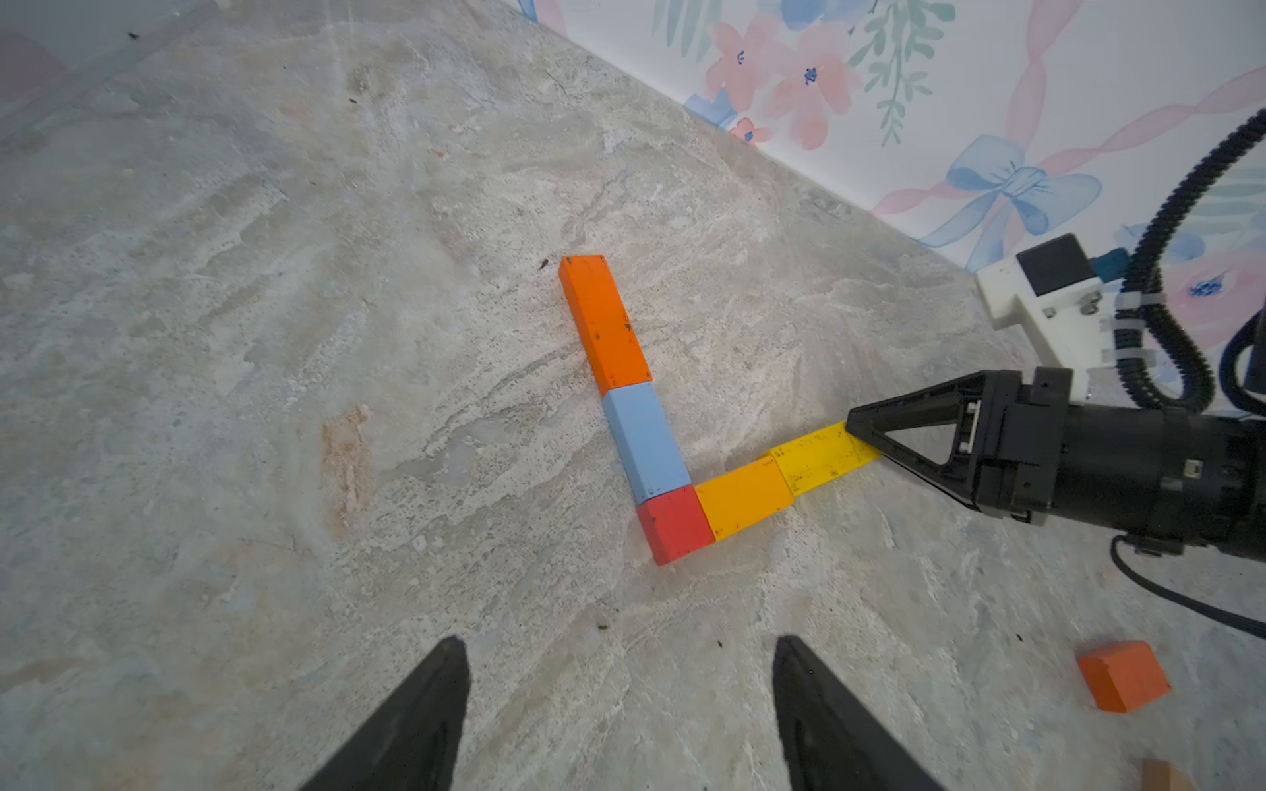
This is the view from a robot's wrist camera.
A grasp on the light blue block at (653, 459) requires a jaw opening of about 0.031 m.
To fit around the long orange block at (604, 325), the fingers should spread 0.031 m.
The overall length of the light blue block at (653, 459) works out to 0.059 m.
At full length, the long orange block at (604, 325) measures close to 0.086 m.
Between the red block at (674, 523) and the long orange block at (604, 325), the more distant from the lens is the long orange block.
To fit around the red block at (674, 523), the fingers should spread 0.033 m.
